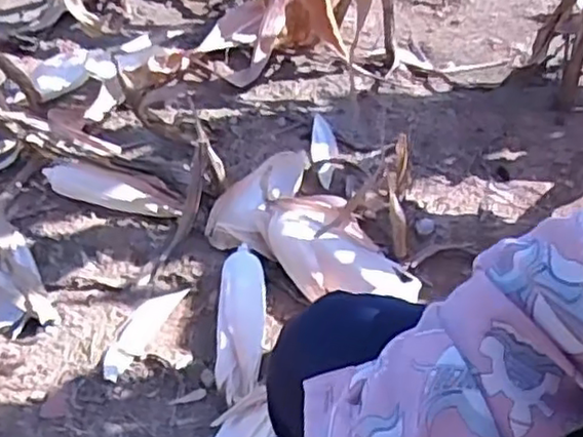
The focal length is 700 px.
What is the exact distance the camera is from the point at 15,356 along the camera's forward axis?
0.910 meters

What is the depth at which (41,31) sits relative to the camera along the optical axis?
137.0 cm

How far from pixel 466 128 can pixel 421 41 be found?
0.245 m

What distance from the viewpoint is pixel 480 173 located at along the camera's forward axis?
1103 mm

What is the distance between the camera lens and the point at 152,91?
122.4cm

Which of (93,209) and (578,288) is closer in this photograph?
(578,288)

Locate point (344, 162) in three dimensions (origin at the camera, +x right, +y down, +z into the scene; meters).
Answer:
(0.083, -0.086, 1.092)

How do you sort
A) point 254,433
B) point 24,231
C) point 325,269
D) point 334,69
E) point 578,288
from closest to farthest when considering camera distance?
point 578,288 < point 254,433 < point 325,269 < point 24,231 < point 334,69

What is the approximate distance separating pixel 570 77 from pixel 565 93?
0.123ft

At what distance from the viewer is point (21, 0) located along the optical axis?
1.525 metres

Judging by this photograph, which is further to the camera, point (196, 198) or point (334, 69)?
point (334, 69)

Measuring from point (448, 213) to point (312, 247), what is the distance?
0.835 feet

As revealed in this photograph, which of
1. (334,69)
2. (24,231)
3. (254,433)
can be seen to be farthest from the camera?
(334,69)

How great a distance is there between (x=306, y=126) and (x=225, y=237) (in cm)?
28.0

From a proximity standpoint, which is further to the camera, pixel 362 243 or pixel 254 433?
pixel 362 243

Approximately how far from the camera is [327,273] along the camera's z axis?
35.56 inches

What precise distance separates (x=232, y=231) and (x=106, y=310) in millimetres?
204

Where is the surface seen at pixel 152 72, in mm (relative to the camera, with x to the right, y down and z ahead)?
(-243, -255, 1253)

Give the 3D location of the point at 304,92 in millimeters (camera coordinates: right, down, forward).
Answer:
(24, -220, 1245)

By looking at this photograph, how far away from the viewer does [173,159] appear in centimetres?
108.7

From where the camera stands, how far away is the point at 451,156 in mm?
1126

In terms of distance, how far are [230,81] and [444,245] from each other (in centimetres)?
51.4

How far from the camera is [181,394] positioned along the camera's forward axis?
871mm
